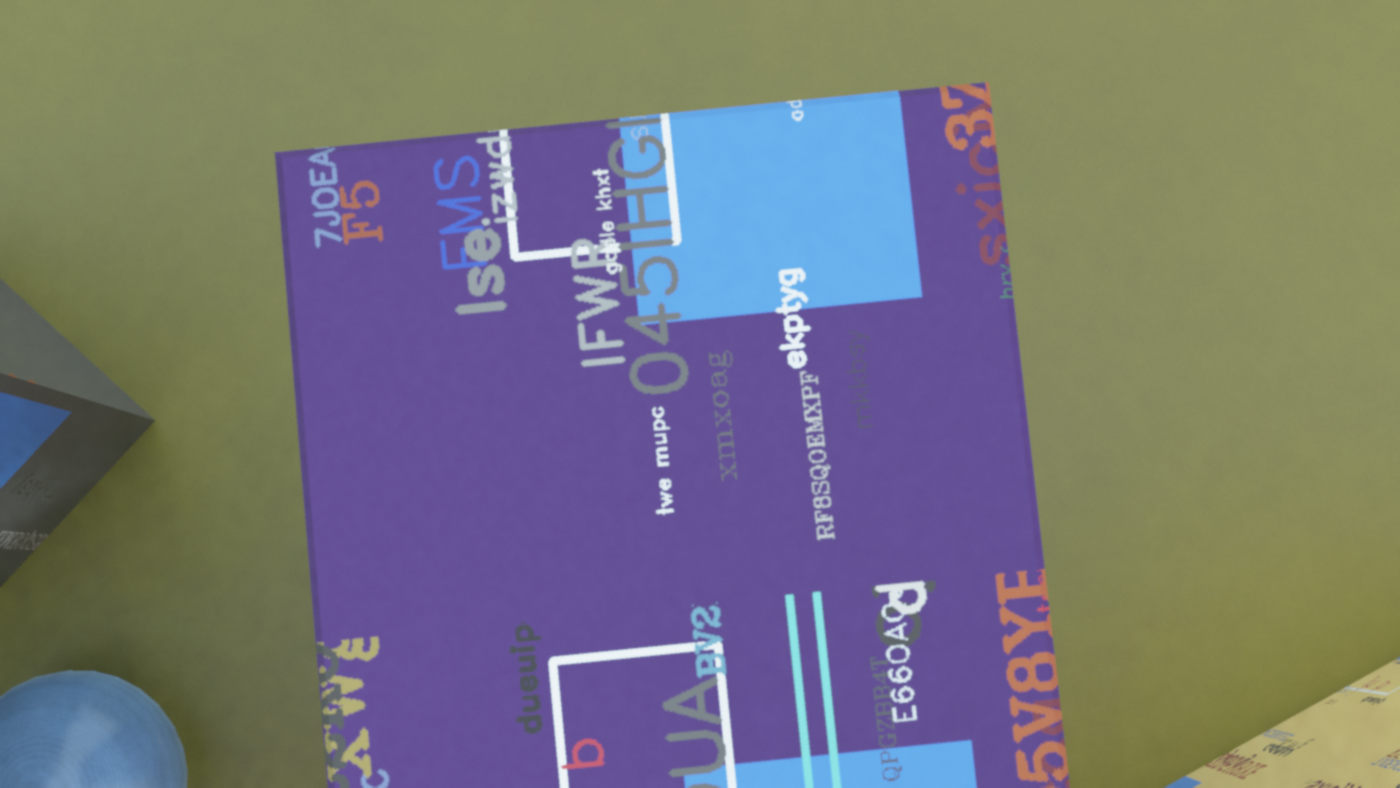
Tell me the distance from the camera to the box near (671, 453).
That's 7.8 inches.
Depth of the point at (84, 691) from the viewer?
Looks like 13.7 inches.
What's the depth of the point at (278, 349) in this frame?
The point at (278, 349) sits about 15.1 inches away.
Where along the depth axis is the point at (1245, 147), counting from the camera?
15.2 inches from the camera.
Quick one: the point at (74, 490) or the point at (770, 705), which is farther out from the camera?
The point at (74, 490), it's more distant.
From the camera, how far is the point at (1022, 308)?
I'd say 15.1 inches.
